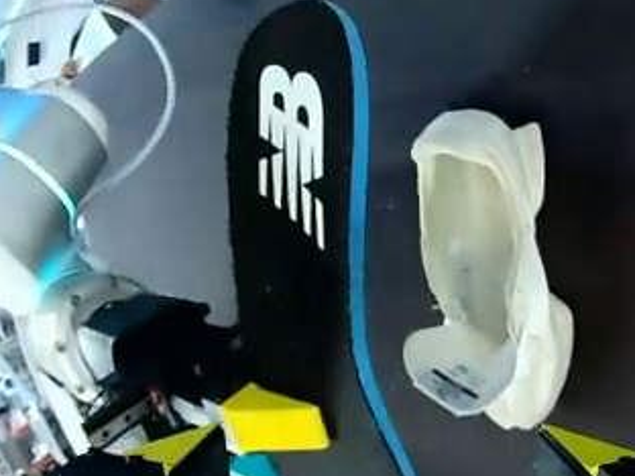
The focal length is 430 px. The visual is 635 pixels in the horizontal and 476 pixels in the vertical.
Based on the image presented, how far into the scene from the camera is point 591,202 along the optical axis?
30.4 centimetres

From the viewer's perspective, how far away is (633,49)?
250 millimetres

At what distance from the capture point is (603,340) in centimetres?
31.8

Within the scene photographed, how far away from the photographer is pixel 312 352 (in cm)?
14.3

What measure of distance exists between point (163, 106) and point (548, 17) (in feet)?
1.726

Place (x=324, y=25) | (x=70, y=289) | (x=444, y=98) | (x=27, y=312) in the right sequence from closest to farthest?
(x=324, y=25) < (x=70, y=289) < (x=27, y=312) < (x=444, y=98)

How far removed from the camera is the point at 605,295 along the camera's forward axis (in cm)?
31.1

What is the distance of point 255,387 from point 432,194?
8.04 inches

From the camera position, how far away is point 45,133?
0.299m

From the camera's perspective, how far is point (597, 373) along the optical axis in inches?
12.87

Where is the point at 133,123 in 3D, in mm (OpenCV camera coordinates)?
(-316, -196, 667)

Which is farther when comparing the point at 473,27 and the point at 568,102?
the point at 473,27

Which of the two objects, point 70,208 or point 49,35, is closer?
point 70,208

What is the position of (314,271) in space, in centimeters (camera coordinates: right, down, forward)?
(-0.1, 1.0, 13.4)

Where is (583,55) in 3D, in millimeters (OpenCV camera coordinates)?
(207, -154, 278)

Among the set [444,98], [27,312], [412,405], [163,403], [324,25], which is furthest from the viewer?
[412,405]

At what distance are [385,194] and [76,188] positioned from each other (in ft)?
0.948

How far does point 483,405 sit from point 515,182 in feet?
0.494

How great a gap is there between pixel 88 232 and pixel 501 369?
2.962 feet

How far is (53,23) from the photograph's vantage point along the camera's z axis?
2480 millimetres

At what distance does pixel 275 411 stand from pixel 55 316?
0.687 ft

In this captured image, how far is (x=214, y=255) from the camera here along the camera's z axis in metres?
0.608
